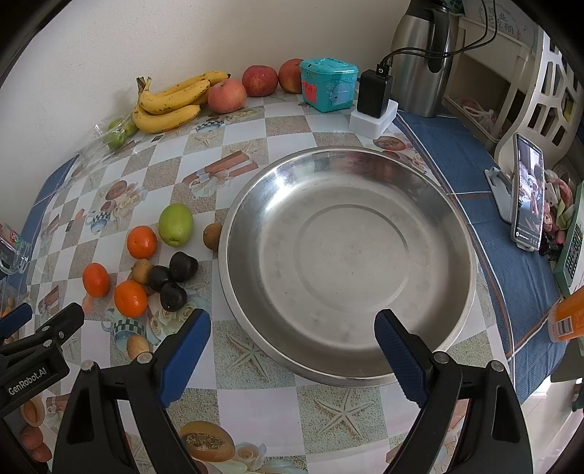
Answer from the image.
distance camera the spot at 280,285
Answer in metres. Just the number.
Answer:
0.196
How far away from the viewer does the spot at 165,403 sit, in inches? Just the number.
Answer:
2.1
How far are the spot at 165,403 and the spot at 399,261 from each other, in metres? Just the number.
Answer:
0.211
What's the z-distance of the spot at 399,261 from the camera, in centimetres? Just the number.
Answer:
19.9
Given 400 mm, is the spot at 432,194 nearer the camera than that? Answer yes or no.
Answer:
yes
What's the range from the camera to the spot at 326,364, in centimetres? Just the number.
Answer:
14.4
